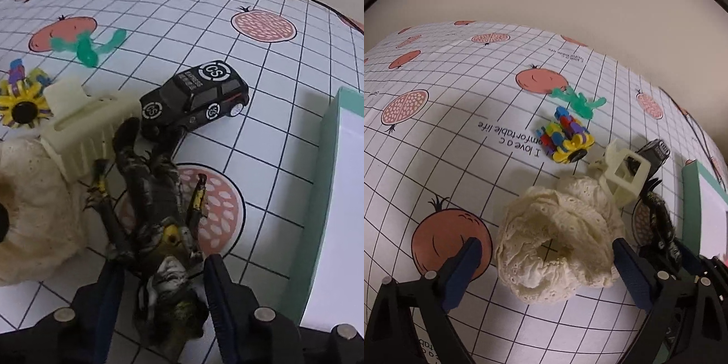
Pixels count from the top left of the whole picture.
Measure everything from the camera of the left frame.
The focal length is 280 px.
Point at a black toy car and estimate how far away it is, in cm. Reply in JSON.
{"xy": [195, 97], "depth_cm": 14.5}
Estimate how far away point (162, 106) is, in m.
0.151
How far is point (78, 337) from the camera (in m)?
0.069
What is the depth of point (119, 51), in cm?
20.8
